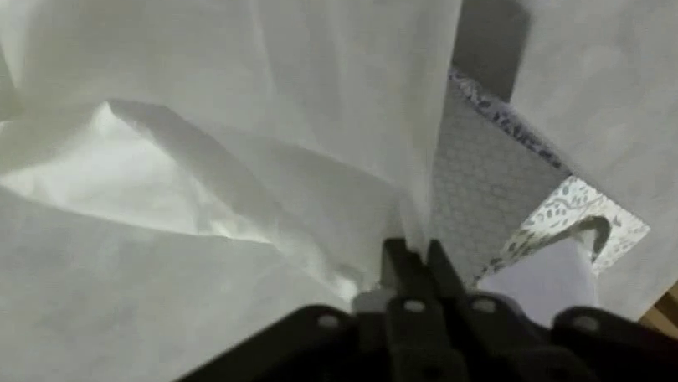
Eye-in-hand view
Query: How far off is point (182, 260) from point (535, 165), in inches? Just the number.
Result: 8.8
Query: Point (140, 114) vs point (182, 260), which is nearer the lens?
Result: point (140, 114)
Query: Measured from the camera, is point (279, 301) farther than point (655, 203)? Answer yes or no.
Result: No
Query: Estimate the distance between the camera and point (535, 165). Measure in inches. Just the number.
Result: 11.7
Query: Which one's further back, point (654, 23) or point (495, 140)?
Result: point (654, 23)
Query: Any idea how far point (495, 140) is from point (654, 23), in inches? Just the number.
Result: 8.7
